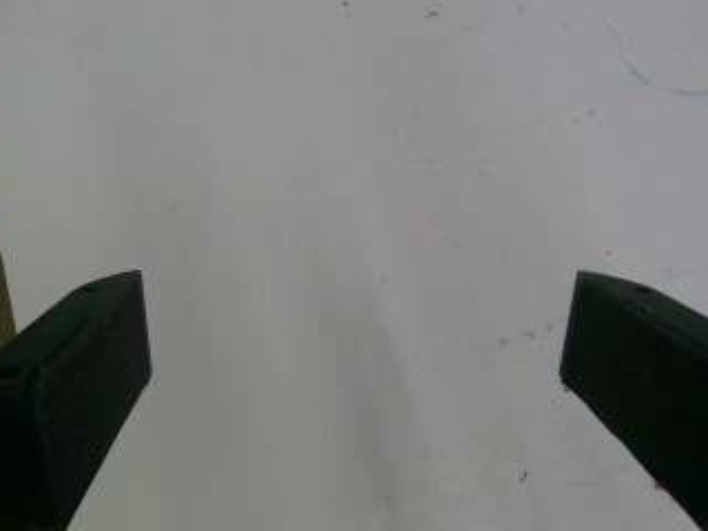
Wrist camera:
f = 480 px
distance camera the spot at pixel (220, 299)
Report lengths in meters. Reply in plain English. About 0.209 meters.
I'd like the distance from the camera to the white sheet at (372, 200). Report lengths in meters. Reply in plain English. 0.217 meters from the camera.
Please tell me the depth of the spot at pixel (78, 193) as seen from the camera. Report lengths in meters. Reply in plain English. Its depth is about 0.212 meters.
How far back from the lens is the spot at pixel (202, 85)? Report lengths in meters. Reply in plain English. I'd estimate 0.221 meters.
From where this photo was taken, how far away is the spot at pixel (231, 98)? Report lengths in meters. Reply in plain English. The spot at pixel (231, 98) sits about 0.221 meters away.
